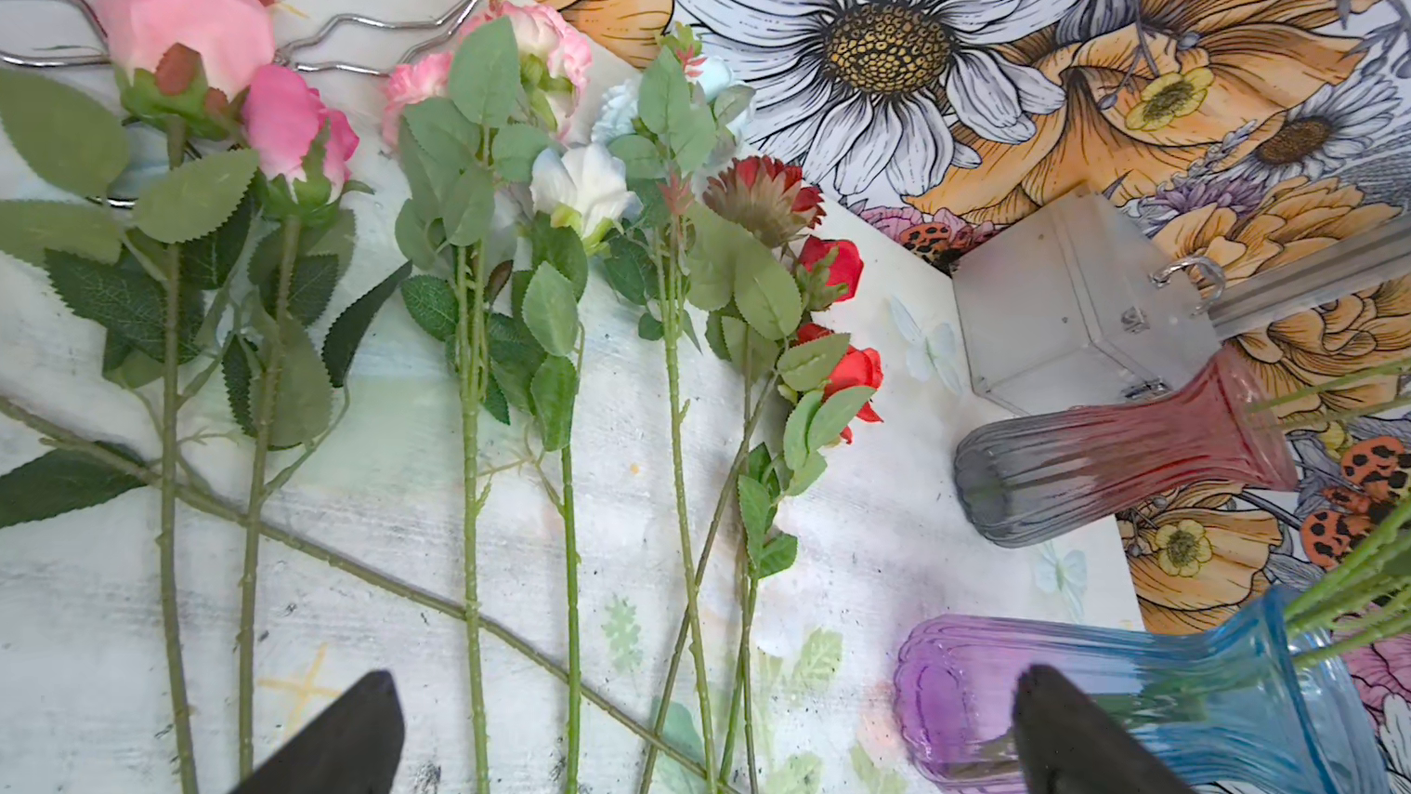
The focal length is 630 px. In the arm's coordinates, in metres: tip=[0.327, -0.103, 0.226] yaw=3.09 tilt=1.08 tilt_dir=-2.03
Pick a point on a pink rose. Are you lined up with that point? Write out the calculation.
Pink rose: pixel (181, 6)
Where the gripper would land, going straight down: (391, 705)
Offset right in the image ~ -0.141 m
Offset up in the image ~ 0.238 m
Image right, in the arm's axes = (cos(yaw), sin(yaw)) = (cos(3.09), sin(3.09)) = (-0.999, 0.052)
Image up, in the arm's axes = (-sin(yaw), cos(yaw)) = (-0.052, -0.999)
Move = offset right * image right + offset up * image up = -0.141 * (-0.999, 0.052) + 0.238 * (-0.052, -0.999) = (0.128, -0.245) m
Target = tip + move = (0.327, -0.103) + (0.128, -0.245) = (0.455, -0.348) m
Length of the move = sqrt(0.128**2 + (-0.245)**2) = 0.276 m
Lined up (within 0.02 m)? 0.276 >= 0.02, so no
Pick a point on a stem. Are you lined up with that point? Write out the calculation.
Stem: pixel (293, 222)
Where the gripper would land, going straight down: (391, 705)
Offset right in the image ~ -0.085 m
Offset up in the image ~ 0.183 m
Image right, in the arm's axes = (cos(yaw), sin(yaw)) = (cos(3.09), sin(3.09)) = (-0.999, 0.052)
Image up, in the arm's axes = (-sin(yaw), cos(yaw)) = (-0.052, -0.999)
Move = offset right * image right + offset up * image up = -0.085 * (-0.999, 0.052) + 0.183 * (-0.052, -0.999) = (0.075, -0.187) m
Target = tip + move = (0.327, -0.103) + (0.075, -0.187) = (0.402, -0.290) m
Length of the move = sqrt(0.075**2 + (-0.187)**2) = 0.201 m
Lined up (within 0.02 m)? 0.201 >= 0.02, so no
